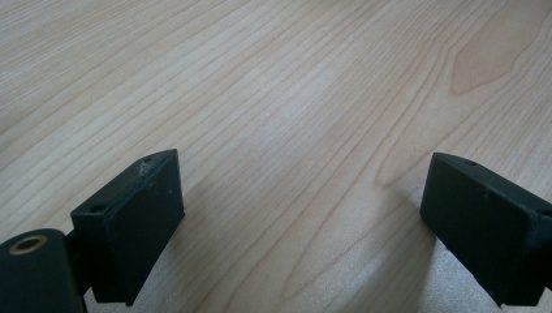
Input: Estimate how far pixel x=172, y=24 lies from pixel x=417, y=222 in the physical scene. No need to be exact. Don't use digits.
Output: six inches
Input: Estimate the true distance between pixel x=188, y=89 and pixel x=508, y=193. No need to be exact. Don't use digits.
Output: four inches
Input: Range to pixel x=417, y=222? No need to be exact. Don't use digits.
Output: four inches
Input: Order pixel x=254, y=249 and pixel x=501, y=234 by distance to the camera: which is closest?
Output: pixel x=501, y=234
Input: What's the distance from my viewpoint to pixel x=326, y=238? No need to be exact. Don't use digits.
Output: four inches
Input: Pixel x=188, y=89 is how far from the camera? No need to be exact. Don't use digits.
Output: five inches
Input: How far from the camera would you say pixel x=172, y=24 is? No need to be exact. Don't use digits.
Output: five inches
